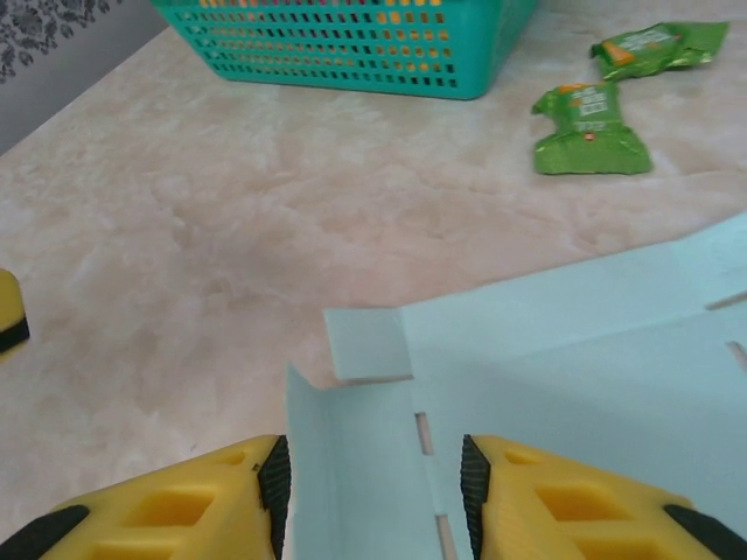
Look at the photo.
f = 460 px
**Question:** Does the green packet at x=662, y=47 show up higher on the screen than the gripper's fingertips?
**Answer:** yes

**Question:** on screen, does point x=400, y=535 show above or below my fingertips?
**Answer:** below

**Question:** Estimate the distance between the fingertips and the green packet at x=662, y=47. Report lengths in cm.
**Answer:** about 35.3 centimeters

